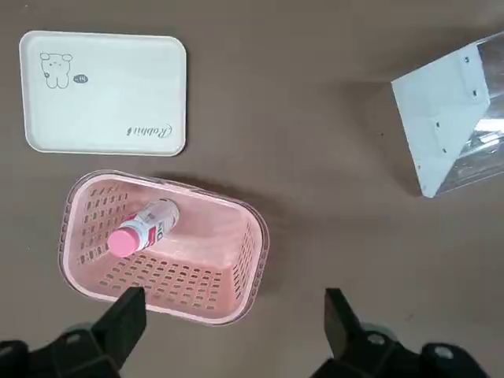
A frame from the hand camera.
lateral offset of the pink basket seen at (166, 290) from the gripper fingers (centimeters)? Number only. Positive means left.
+14.3
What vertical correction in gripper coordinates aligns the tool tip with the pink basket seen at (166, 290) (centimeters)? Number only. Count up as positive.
-15.8
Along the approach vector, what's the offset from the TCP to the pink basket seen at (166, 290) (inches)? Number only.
13.2
